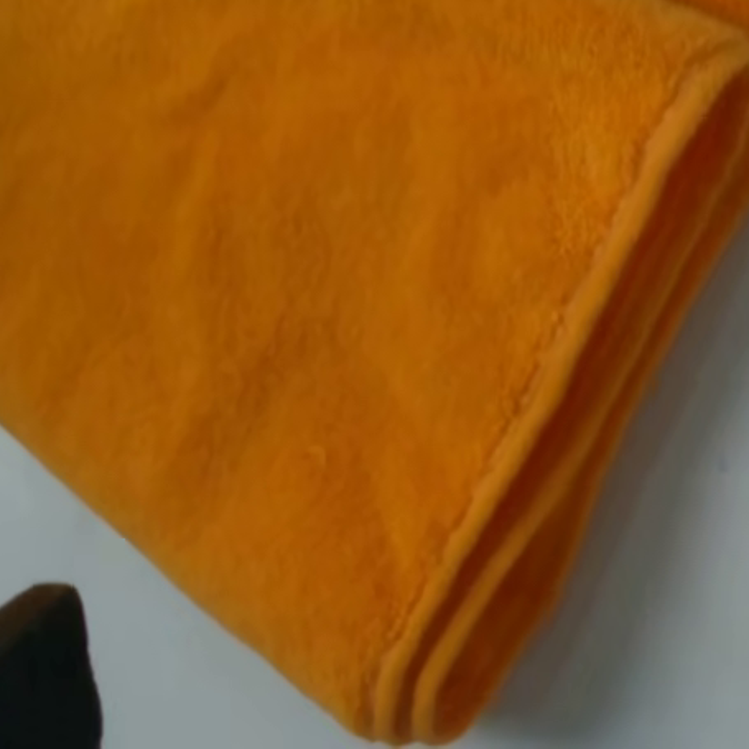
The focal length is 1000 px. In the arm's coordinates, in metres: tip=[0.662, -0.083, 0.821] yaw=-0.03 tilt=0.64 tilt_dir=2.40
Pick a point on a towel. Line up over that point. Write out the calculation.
Towel: pixel (318, 255)
Spot straight below the gripper: (658, 511)
Offset right in the image ≈ -0.069 m
Offset up in the image ≈ 0.052 m
Image right, in the arm's axes = (cos(yaw), sin(yaw)) = (cos(-0.03), sin(-0.03)) = (1.000, -0.030)
Image up, in the arm's axes = (-sin(yaw), cos(yaw)) = (0.030, 1.000)
Move = offset right · image right + offset up · image up = -0.069 · (1.000, -0.030) + 0.052 · (0.030, 1.000) = (-0.067, 0.054) m
Target = tip + move = (0.662, -0.083) + (-0.067, 0.054) = (0.595, -0.029) m
Distance to move = √((-0.067)² + 0.054²) = 0.086 m
Already lined up (within 0.02 m)? 0.086 ≥ 0.02, so no
